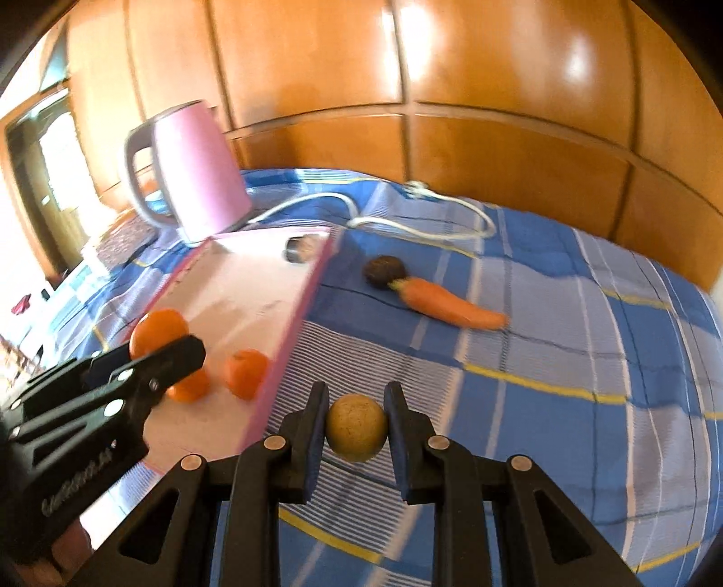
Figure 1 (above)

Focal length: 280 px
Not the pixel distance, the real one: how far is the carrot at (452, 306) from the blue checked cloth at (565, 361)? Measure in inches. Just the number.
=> 4.7
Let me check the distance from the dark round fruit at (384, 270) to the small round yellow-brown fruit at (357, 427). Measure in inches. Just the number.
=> 7.9
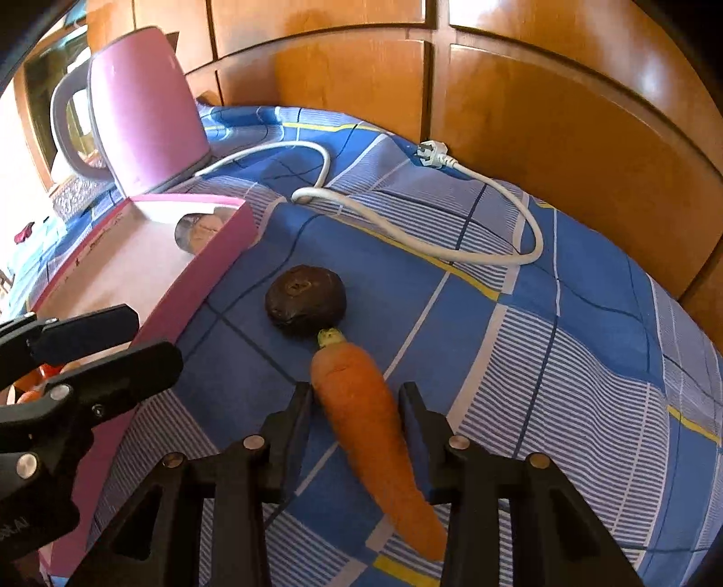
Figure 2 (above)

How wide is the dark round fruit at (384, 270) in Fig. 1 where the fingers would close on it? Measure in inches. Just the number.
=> 1.6
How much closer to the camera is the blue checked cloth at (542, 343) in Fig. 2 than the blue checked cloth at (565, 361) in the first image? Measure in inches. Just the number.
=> 2.3
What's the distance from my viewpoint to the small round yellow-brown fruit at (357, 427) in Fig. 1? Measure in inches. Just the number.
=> 3.7
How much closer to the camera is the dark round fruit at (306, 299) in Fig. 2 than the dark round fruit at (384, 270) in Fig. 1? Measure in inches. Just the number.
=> 5.4
